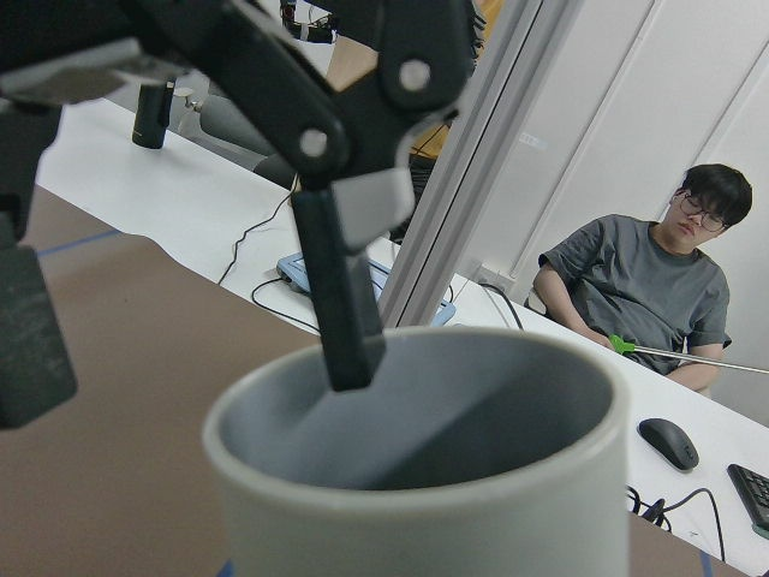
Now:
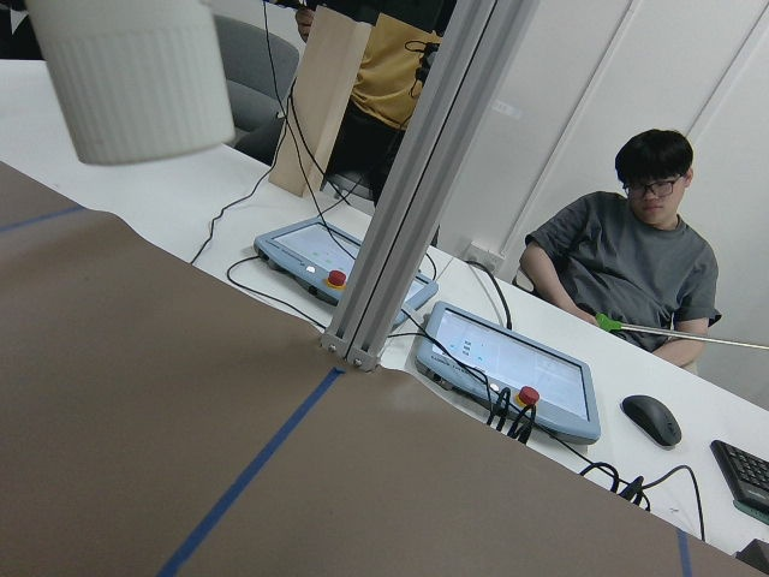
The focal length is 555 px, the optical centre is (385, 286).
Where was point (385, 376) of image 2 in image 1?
hidden
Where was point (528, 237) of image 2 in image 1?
[541, 258]
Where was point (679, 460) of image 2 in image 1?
[698, 484]
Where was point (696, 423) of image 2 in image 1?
[712, 447]
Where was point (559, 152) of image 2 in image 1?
[570, 175]
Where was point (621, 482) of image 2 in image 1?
[642, 505]
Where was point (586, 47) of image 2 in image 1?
[597, 73]
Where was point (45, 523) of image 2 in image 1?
[99, 537]
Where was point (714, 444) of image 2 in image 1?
[730, 467]
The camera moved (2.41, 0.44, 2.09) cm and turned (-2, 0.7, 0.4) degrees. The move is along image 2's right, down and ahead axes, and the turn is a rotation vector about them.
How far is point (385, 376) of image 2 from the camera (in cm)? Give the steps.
Same point in image 1: hidden, so can't triangulate
Depth by eye ≈ 62.8 cm
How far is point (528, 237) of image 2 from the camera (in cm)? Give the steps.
Same point in image 1: (541, 258)
Lens distortion: small
With the camera's turn undone = (541, 258) rotated by (2, -0.7, -0.4) degrees = (534, 238)
Parallax in x = 534 - 528 = 6 px, too small to triangulate
Depth by eye ≈ 178.4 cm
